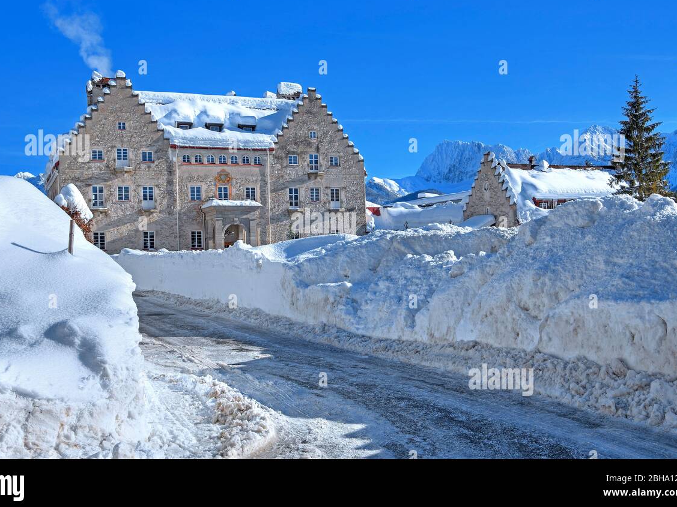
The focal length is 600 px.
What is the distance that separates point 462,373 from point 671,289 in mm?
3435

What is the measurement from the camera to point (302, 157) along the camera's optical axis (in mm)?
49046

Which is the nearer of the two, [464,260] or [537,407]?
[537,407]

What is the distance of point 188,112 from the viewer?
50231 millimetres

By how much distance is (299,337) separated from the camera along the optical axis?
574 inches

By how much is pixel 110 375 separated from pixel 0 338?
1194 millimetres

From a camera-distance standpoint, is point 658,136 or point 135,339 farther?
point 658,136

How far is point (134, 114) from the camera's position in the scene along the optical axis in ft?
148

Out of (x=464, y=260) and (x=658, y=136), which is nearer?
(x=464, y=260)

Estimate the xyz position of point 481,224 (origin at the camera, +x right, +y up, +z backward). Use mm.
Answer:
(11297, 2329, -47414)

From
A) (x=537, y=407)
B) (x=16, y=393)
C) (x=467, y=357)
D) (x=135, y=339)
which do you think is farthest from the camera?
(x=467, y=357)

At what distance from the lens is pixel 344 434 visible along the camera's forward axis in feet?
22.6

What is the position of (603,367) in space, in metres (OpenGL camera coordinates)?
(3.64, -1.57, -8.30)

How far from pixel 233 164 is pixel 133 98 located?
899cm

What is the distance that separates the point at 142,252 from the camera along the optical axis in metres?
36.1

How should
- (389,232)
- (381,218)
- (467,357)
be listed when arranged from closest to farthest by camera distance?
1. (467,357)
2. (389,232)
3. (381,218)

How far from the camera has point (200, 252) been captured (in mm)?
26822

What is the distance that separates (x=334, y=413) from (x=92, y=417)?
3166mm

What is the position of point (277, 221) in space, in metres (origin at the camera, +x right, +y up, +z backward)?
(-4.93, 2.59, -48.29)

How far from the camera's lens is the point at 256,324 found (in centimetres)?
1725

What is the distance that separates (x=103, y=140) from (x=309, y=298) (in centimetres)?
3388

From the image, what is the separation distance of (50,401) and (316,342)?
860 cm

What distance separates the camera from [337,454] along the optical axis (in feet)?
20.3
